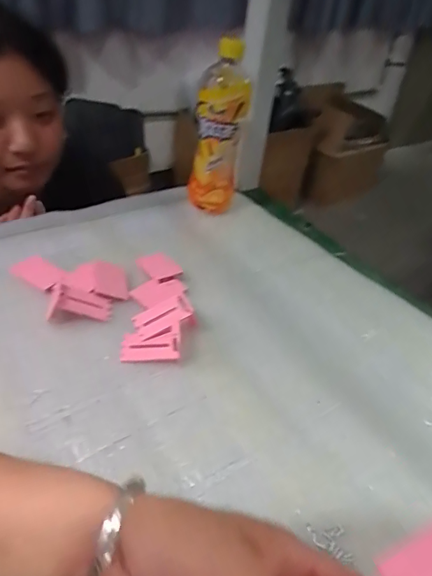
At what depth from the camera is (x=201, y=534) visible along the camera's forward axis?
0.20m

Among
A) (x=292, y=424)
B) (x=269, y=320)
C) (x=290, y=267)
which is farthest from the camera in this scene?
(x=290, y=267)

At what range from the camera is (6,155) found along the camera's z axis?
1.977ft

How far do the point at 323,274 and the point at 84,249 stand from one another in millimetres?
303

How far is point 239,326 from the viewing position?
47.1cm

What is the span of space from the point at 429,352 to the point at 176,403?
274 mm

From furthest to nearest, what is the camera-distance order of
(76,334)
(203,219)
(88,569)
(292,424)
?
(203,219)
(76,334)
(292,424)
(88,569)

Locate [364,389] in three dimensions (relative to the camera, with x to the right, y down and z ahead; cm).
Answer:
(14.1, 9.6, 42.6)

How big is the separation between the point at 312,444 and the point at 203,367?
116 millimetres

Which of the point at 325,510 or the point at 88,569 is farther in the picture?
the point at 325,510

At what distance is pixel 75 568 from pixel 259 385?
24.5cm

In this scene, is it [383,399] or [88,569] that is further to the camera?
[383,399]

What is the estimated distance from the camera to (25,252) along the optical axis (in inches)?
21.26

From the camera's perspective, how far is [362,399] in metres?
0.42

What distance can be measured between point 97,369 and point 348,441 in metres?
0.23

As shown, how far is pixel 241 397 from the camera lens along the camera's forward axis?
15.80 inches

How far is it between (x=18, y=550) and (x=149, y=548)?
63mm

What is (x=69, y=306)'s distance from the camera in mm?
448

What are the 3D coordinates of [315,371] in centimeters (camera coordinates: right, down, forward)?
(9.7, 8.2, 44.1)

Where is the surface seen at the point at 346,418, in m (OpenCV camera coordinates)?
(0.115, 0.116, 0.399)

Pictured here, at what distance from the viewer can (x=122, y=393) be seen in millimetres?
391

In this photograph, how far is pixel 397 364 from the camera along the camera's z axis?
17.97 inches

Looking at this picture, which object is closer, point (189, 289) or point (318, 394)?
point (318, 394)
